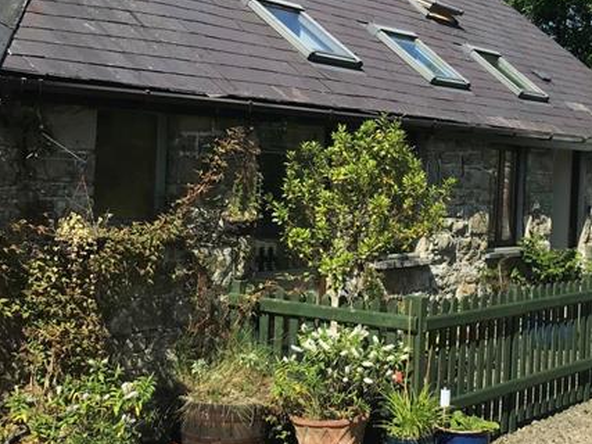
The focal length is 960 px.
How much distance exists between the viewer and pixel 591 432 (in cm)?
903

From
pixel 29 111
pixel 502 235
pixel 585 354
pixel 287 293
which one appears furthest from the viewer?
pixel 502 235

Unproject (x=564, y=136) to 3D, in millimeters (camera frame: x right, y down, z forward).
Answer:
(3679, -1165, 12953)

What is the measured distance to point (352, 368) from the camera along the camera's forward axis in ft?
24.4

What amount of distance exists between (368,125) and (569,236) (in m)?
7.96

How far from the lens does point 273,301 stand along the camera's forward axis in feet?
27.8

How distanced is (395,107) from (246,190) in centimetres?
236

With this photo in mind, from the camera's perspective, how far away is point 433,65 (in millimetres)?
12380

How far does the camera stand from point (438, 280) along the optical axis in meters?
11.7

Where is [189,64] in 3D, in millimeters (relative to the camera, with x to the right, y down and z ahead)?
(-927, -1375, 8457)

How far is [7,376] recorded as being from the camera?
6867 mm

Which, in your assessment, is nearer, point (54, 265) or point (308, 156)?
point (54, 265)

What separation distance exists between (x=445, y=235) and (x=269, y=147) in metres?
3.37

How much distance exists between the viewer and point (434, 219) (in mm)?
8674

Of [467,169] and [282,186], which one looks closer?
[282,186]

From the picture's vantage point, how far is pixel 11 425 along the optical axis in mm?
6746

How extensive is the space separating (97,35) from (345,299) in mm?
3356

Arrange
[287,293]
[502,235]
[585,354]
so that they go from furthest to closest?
[502,235]
[585,354]
[287,293]

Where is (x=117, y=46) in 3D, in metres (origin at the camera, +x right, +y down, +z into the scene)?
(-1.46, -1.44, 7.99)

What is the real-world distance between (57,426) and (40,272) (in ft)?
3.69

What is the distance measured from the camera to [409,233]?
8.47m

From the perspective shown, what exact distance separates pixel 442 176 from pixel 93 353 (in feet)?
17.9
